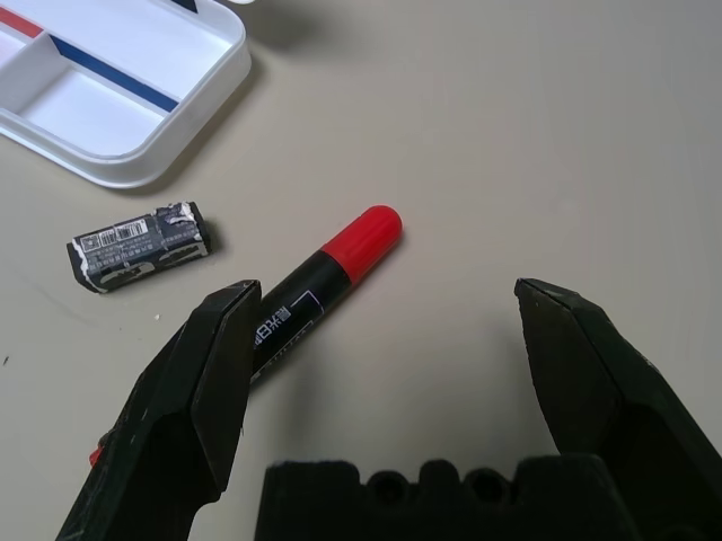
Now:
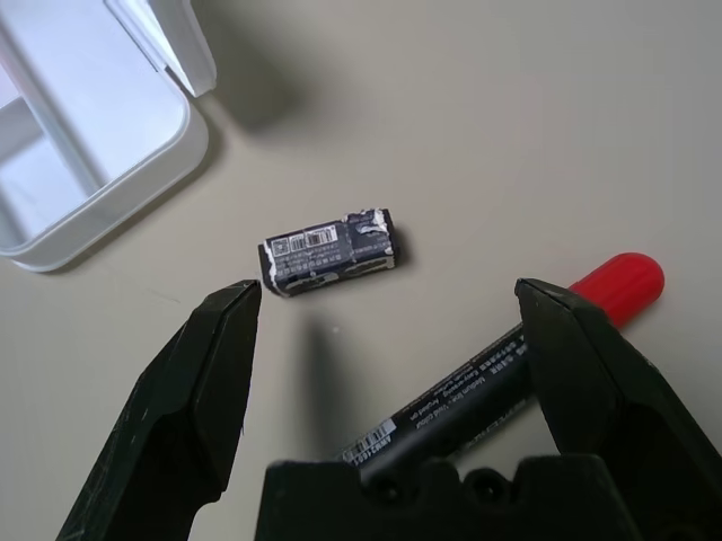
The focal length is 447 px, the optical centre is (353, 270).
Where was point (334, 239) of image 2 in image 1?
[144, 231]
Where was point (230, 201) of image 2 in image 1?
[31, 205]
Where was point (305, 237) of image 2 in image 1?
[115, 232]
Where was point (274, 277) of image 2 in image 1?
[86, 272]
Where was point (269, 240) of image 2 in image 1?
[77, 238]
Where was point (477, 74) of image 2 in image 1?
[269, 85]
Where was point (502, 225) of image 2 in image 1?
[298, 209]
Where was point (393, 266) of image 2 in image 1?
[206, 253]
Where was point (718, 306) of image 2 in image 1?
[459, 256]
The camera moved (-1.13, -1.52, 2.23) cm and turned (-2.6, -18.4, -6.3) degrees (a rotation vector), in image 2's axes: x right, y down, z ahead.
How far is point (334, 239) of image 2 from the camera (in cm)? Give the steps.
In image 1: (144, 231)
Lens distortion: small
Corrected for the turn = (144, 231) rotated by (2.6, 18.4, 6.3) degrees = (306, 201)
Disparity in y = 201 − 239 = -38 px
Pixels from centre = 201 − 270 = -69 px
Depth = (focal length × move down − pixels from centre × move ahead) / disparity = (447 × (-1.52) − (-69) × 2.23) / (-38) = (-679.44 − (-153.87)) / (-38) = -525.57 / (-38) = 13.8 cm
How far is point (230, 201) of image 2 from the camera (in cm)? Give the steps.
In image 1: (31, 205)
Lens distortion: small
Corrected for the turn = (31, 205) rotated by (2.6, 18.4, 6.3) degrees = (220, 172)
Disparity in y = 172 − 201 = -29 px
Pixels from centre = 172 − 270 = -98 px
Depth = (focal length × move down − pixels from centre × move ahead) / disparity = (447 × (-1.52) − (-98) × 2.23) / (-29) = (-679.44 − (-218.54)) / (-29) = -460.9 / (-29) = 15.9 cm
